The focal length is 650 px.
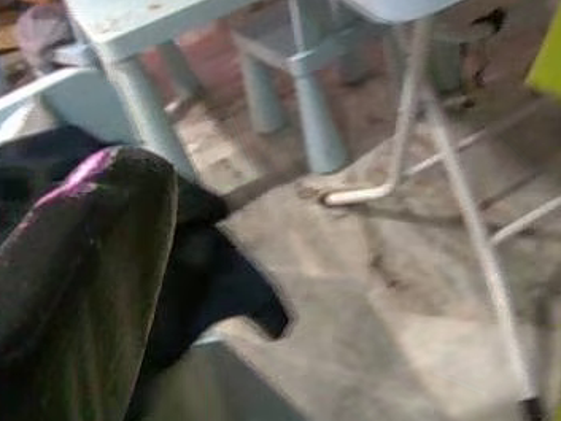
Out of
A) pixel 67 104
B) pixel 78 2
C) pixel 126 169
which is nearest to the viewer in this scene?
pixel 126 169

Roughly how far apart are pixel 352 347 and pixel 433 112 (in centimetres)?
43.9

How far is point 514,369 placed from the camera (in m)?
0.988

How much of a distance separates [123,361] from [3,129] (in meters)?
0.558

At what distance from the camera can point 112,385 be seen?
8.0 cm

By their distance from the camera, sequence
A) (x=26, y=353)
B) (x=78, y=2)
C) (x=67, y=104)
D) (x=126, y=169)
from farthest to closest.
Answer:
(x=78, y=2) > (x=67, y=104) > (x=126, y=169) > (x=26, y=353)

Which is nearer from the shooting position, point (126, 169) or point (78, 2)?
point (126, 169)

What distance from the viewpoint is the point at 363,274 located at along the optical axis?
1.223 m

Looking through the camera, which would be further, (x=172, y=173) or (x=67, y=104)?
(x=67, y=104)

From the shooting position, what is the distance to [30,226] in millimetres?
74

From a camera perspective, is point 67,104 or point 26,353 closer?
point 26,353

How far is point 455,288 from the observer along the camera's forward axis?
3.722 feet

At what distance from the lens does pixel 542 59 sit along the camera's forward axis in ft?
1.571

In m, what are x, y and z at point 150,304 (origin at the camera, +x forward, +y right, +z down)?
(0.095, -0.019, 0.013)

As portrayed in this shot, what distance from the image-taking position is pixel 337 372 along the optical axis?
3.559 feet

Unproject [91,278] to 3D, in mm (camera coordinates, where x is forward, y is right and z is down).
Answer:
(71, -20, 7)

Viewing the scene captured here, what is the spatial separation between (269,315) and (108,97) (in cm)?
32.0

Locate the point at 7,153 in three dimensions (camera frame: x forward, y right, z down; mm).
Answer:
(544, -224, -48)

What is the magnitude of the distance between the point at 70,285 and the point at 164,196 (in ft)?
0.105

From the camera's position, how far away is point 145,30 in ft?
3.840

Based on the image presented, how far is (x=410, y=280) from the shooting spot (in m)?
1.180

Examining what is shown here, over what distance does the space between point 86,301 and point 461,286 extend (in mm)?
1124

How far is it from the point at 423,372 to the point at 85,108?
68.1cm
